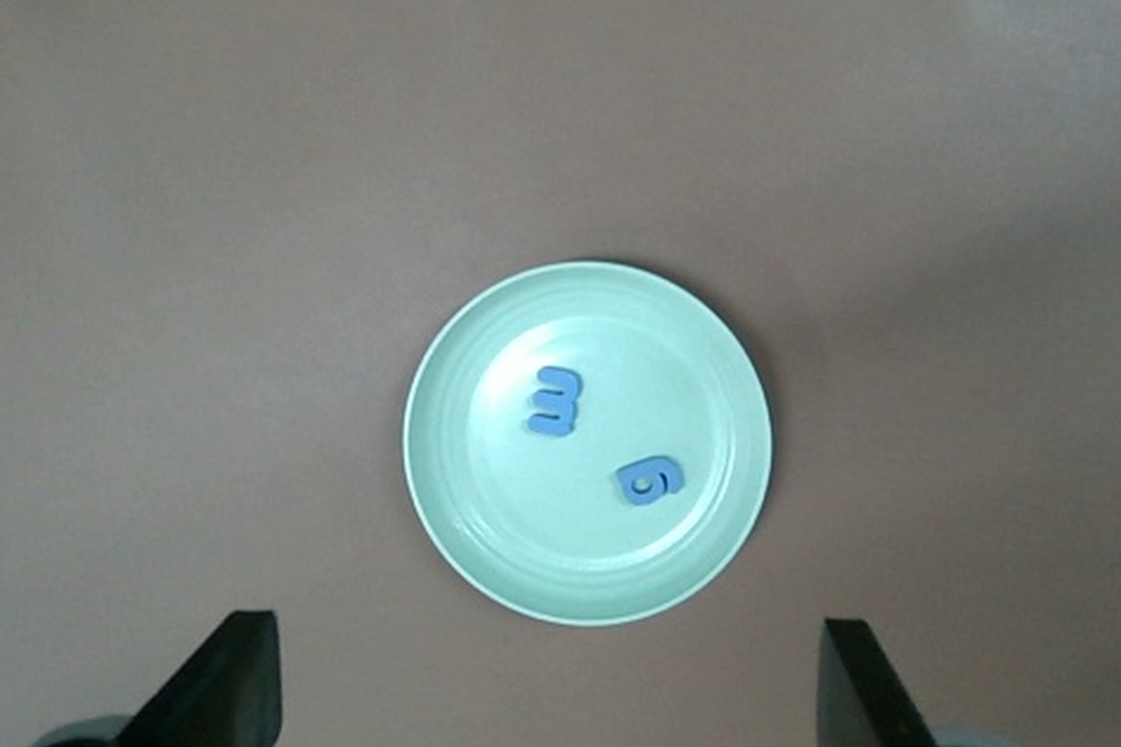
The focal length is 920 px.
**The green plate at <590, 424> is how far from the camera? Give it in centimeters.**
51.5 cm.

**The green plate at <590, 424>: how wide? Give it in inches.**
7.8 in.

